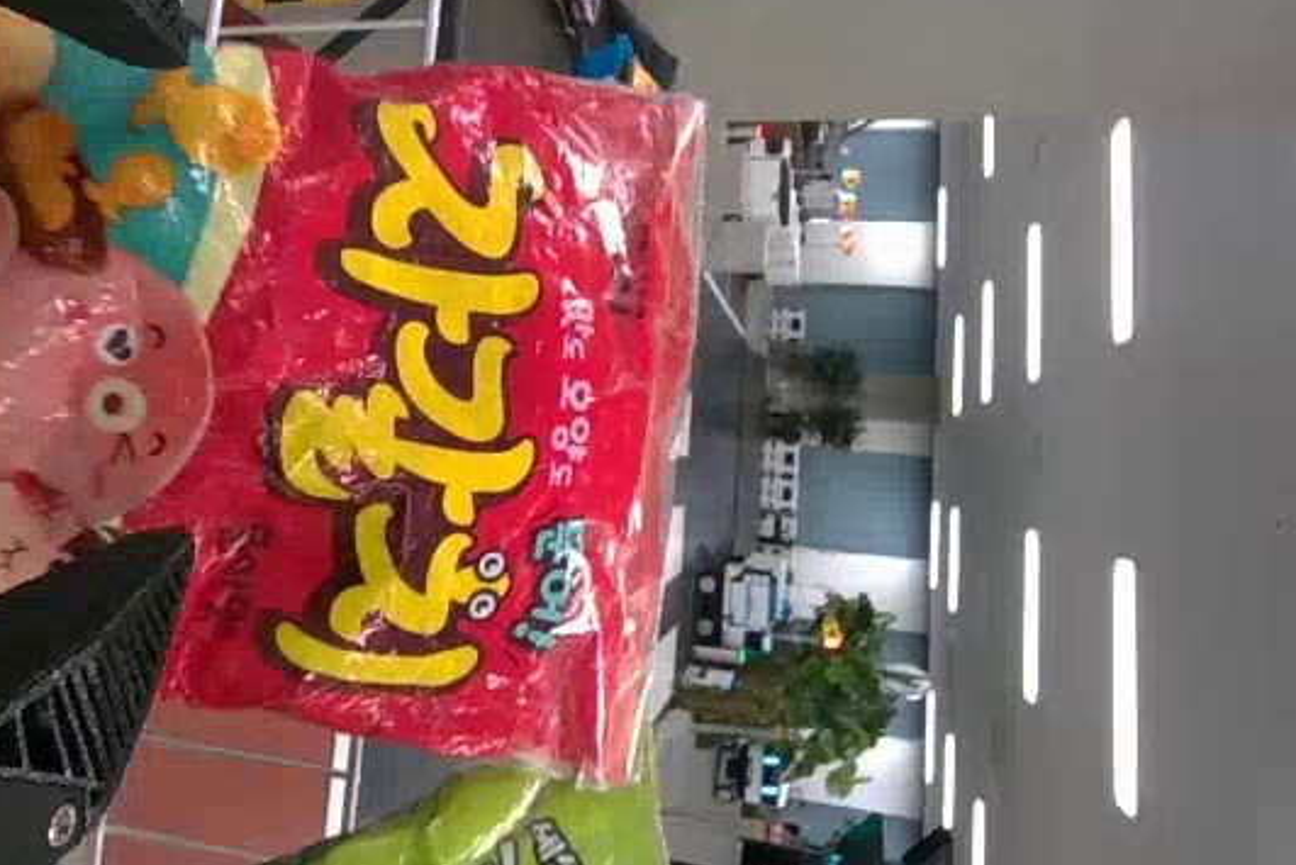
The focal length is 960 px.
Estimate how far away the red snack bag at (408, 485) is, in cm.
20.7
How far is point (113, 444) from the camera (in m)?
0.178
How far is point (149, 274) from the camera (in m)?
0.179
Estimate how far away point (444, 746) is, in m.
0.208
